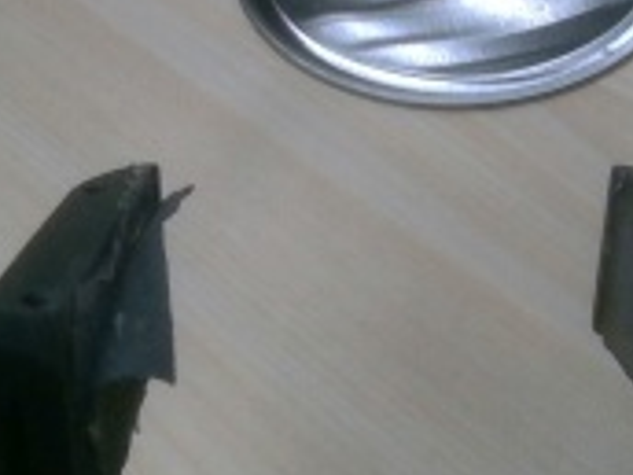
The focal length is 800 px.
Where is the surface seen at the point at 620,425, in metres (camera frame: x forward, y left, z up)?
(0.178, -0.066, -0.040)

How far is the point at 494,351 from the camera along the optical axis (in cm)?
18.9

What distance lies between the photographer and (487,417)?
18.2 cm

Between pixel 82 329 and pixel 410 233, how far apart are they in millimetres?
142

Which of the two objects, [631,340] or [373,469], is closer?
[631,340]

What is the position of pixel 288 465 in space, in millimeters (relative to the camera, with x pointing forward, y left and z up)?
(182, 6, -50)

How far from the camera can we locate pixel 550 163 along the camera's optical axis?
8.27 inches

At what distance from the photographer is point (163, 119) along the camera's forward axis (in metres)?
0.233

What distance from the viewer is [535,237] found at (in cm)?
20.1

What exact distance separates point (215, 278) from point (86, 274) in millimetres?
133

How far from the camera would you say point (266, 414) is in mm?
188

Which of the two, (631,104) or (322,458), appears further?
(631,104)

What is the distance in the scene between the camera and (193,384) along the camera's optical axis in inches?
7.63

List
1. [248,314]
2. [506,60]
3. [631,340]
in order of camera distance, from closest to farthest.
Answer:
[631,340] < [248,314] < [506,60]

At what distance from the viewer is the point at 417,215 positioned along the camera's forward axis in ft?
0.681

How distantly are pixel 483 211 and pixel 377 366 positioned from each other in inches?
1.93

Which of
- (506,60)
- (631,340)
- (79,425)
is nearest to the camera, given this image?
(79,425)

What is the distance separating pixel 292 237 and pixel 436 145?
4.7 cm

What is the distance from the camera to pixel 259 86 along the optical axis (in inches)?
9.23

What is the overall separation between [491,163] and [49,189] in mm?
123

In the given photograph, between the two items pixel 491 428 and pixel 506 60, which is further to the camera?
pixel 506 60

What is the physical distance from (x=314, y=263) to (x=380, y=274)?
0.67 inches

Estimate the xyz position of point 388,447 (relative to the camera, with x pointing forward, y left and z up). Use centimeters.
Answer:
(18.1, -1.6, -4.6)
